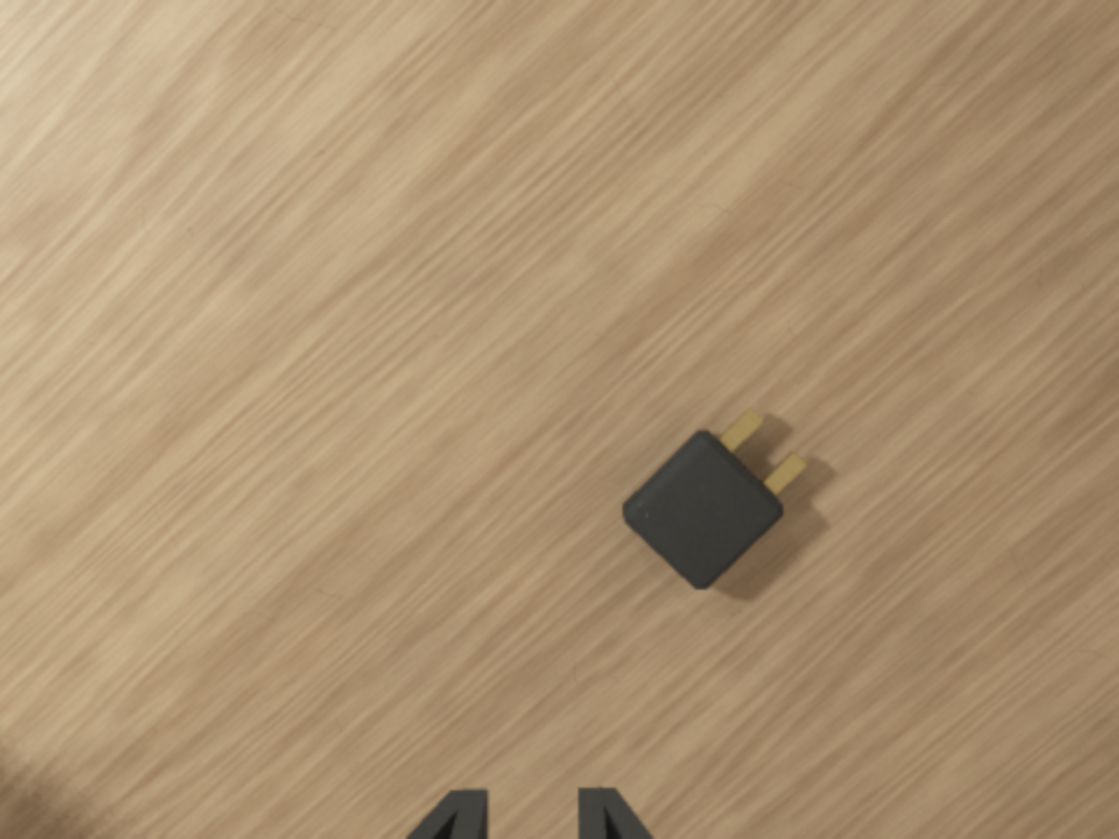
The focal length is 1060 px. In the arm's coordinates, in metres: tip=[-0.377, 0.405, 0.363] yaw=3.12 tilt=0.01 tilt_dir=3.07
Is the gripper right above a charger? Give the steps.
Charger: pixel (709, 504)
Where the gripper would land: (556, 415)
Offset right in the picture: about 0.052 m
Offset up in the picture: about -0.028 m
Picture right, in the arm's axes = (cos(yaw), sin(yaw)) = (cos(3.12), sin(3.12)) = (-1.000, 0.022)
Picture up, in the arm's axes = (-sin(yaw), cos(yaw)) = (-0.022, -1.000)
Move = offset right * picture right + offset up * picture up = 0.052 * (-1.000, 0.022) + (-0.028) * (-0.022, -1.000) = (-0.051, 0.029) m
Target = tip + move = (-0.377, 0.405) + (-0.051, 0.029) = (-0.428, 0.434) m
Distance to move = sqrt((-0.051)^2 + 0.029^2) = 0.059 m
Lined up (within 0.02 m)? 0.059 >= 0.02, so no
